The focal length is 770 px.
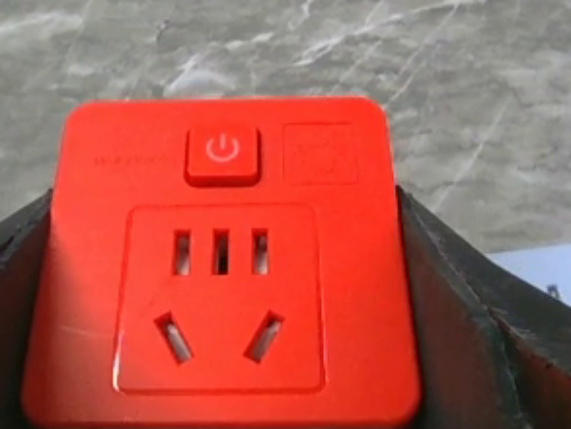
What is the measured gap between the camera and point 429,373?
0.116m

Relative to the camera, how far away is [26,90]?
0.834ft

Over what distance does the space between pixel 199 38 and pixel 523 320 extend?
0.637 feet

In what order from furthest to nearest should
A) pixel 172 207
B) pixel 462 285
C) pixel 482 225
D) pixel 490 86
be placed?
1. pixel 490 86
2. pixel 482 225
3. pixel 172 207
4. pixel 462 285

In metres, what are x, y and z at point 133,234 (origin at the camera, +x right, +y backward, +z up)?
(-0.025, -0.124, -0.003)

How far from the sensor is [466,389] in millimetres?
95

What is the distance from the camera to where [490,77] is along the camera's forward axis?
0.244 metres

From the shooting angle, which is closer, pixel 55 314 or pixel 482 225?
pixel 55 314

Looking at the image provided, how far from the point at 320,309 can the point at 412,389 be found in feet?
0.057

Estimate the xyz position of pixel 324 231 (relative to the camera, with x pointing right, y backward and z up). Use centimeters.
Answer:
(0.6, -12.5, -0.2)

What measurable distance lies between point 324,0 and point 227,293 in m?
0.173

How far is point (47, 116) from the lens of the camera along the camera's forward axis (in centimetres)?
24.8

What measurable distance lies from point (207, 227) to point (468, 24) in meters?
0.165

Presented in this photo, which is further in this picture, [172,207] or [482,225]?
[482,225]

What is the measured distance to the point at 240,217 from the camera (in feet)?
0.412

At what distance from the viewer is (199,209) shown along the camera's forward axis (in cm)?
12.6

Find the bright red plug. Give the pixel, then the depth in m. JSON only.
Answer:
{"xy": [223, 273], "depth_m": 0.124}

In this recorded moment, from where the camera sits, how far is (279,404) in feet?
0.363
